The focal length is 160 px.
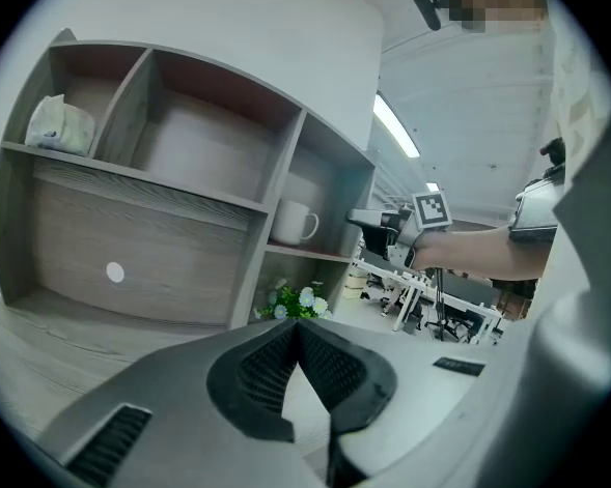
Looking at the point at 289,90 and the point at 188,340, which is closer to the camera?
the point at 188,340

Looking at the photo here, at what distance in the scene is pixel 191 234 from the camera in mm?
314

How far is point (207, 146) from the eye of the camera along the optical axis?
283 mm

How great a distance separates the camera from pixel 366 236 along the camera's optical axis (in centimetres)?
30.4

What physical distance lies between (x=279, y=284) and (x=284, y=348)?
14.19 inches

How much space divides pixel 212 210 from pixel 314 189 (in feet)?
0.972

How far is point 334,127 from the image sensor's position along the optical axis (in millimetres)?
296

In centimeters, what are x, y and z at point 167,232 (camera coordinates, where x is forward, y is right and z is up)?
(28.3, -31.2, 2.2)

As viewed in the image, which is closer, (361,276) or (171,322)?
(171,322)

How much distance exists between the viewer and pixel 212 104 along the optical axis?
0.829ft

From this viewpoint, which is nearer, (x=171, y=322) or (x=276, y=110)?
(x=276, y=110)

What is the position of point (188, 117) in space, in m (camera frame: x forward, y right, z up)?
(0.238, -0.266, 0.284)

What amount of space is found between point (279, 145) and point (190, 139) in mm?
208

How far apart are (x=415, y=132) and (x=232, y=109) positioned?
2876 millimetres

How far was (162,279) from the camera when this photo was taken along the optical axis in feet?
0.973

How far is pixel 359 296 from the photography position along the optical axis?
3.177m

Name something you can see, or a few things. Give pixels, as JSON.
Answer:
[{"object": "handle", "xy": [315, 228]}, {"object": "round white sticker", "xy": [114, 273]}, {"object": "white crumpled packet", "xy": [56, 126]}]

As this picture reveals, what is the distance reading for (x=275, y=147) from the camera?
0.322 meters
